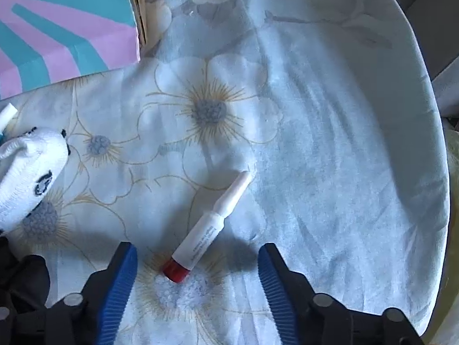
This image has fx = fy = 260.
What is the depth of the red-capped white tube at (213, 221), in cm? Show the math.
Actual size ~ 6.8 cm
Endpoints: (169, 279), (251, 172)
Size in pixels = sqrt((251 - 169)**2 + (279 - 172)**2) = 135 px
Depth = focal length * actual size / size in pixels = 260 * 6.8 / 135 = 13.1 cm
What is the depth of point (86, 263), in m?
0.13
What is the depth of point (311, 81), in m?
0.14
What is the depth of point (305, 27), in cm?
14.9
